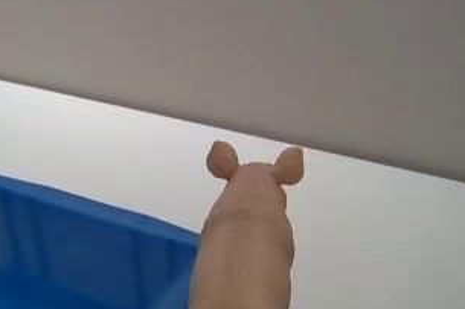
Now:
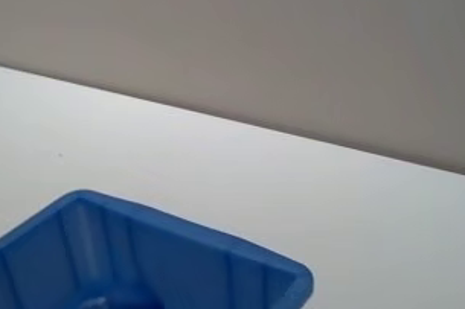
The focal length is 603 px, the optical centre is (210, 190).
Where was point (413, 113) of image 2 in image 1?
[311, 100]
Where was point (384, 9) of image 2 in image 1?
out of view
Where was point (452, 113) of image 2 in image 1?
[346, 99]
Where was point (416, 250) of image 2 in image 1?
[316, 227]
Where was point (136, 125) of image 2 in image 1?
[38, 114]
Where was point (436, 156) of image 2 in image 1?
[333, 140]
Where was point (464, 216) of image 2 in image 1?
[358, 196]
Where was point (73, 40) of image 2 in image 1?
out of view
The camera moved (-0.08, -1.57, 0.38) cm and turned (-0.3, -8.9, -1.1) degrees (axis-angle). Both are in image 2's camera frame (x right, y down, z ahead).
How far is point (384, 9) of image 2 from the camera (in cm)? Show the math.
In image 1: out of view, so can't triangulate
Depth ≈ 48.9 cm
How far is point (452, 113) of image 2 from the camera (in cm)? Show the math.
In image 1: (346, 99)
Lens distortion: small
With the camera's turn undone = (346, 99) rotated by (0.3, 8.9, 1.1) degrees = (451, 95)
Parallax in y = 95 − 113 = -18 px
Pixels from centre = 95 − 190 = -95 px
Depth = (focal length × move down − pixels from centre × move ahead) ÷ parallax = (603 × (-1.57) − (-95) × 0.38) ÷ (-18) = (-946.71 − (-36.1)) ÷ (-18) = -910.61 ÷ (-18) = 50.6 cm
